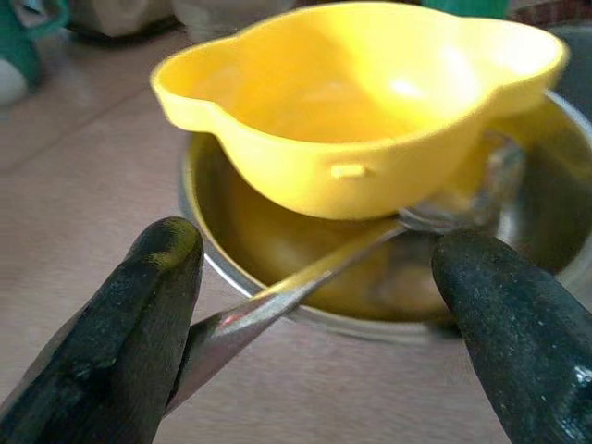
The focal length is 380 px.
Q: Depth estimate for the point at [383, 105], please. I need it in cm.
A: 18.0
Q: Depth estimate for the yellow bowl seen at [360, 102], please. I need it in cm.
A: 18.4
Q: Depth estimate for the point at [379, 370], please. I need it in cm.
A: 12.9
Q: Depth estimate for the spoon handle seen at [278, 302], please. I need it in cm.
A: 10.5
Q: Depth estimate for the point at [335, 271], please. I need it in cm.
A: 12.1
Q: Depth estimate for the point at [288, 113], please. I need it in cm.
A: 18.2
